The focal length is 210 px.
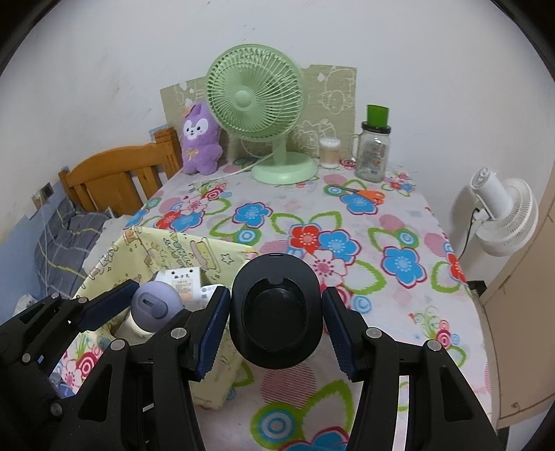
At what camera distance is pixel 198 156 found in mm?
548

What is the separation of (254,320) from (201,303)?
124 millimetres

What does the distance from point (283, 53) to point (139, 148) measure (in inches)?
24.39

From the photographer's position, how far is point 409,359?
62mm

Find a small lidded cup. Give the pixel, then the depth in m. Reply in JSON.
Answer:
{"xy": [329, 152], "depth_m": 0.523}

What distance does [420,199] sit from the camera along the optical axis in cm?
42.1

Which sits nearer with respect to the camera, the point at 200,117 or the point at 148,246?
the point at 148,246

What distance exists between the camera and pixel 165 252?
0.845 ft

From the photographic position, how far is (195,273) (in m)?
0.23

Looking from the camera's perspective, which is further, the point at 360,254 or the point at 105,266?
the point at 360,254

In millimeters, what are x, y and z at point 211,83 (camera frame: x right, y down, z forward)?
(-134, -321, 346)

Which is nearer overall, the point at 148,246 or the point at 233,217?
the point at 148,246

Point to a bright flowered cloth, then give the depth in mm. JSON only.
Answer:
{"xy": [398, 222], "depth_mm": 368}

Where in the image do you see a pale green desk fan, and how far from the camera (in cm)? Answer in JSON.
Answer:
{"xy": [256, 101], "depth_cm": 33.5}

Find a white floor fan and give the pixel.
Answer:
[502, 213]

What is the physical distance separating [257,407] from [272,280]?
0.16 metres

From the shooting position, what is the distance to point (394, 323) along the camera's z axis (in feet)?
0.75

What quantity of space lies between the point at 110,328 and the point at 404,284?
42.9cm

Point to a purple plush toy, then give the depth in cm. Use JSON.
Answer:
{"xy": [201, 140], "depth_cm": 52.9}

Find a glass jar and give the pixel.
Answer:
(373,152)

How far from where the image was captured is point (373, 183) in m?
0.48

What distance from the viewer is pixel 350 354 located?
6.9cm

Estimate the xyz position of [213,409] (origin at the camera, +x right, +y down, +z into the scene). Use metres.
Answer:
(-0.068, 0.187, 0.169)
